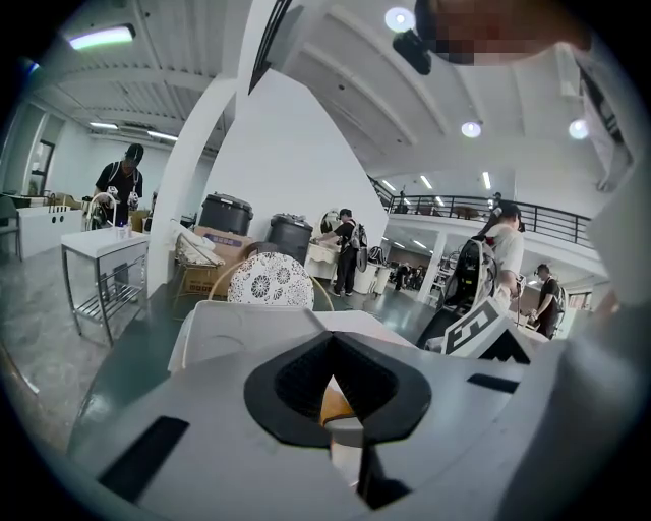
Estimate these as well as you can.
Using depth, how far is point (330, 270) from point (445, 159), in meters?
around 5.72 m
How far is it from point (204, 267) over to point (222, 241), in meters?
around 0.48 m
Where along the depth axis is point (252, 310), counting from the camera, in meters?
around 0.36 m
